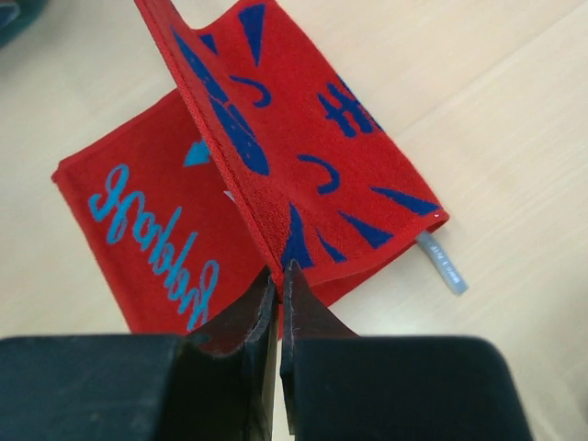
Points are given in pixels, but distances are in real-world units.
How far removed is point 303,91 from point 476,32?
16.9 centimetres

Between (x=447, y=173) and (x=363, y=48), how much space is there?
14.2 cm

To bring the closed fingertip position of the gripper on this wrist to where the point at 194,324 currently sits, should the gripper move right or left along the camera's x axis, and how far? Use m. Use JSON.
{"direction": "left", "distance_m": 0.079}

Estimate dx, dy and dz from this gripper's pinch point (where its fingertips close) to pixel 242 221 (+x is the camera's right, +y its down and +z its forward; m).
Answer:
(-0.041, -0.020, 0.163)

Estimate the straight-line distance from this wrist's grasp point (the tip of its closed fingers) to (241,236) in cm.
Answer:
16.6

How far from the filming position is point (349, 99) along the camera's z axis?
324 mm

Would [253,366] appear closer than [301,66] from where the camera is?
Yes

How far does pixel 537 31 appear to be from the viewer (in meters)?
0.325

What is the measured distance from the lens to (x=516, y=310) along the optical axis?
11.00 inches

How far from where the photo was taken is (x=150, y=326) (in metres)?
0.302

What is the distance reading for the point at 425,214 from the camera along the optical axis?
29.3 cm

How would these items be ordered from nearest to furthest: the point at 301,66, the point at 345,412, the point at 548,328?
1. the point at 345,412
2. the point at 548,328
3. the point at 301,66

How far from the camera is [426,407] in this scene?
0.097ft

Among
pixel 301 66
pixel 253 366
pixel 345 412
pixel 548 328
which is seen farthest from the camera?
pixel 301 66

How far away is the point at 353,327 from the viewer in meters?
0.288

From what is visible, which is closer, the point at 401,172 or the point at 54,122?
the point at 401,172

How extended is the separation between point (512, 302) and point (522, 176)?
10.4cm

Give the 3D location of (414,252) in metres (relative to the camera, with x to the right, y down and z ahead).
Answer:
(0.097, 0.024, 0.296)

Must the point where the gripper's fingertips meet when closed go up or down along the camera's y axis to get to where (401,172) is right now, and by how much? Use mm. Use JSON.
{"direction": "up", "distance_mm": 62}

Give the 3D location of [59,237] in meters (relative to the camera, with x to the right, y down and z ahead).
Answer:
(-0.216, 0.013, 0.328)

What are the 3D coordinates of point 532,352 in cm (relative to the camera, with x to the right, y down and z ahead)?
(17.9, 9.8, 27.2)

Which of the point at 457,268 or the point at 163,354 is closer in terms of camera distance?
the point at 163,354

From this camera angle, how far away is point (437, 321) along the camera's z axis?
28.3 cm

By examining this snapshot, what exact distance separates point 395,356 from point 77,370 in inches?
1.11

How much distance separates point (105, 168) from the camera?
13.18 inches

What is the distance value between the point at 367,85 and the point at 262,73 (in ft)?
0.318

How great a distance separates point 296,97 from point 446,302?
216mm
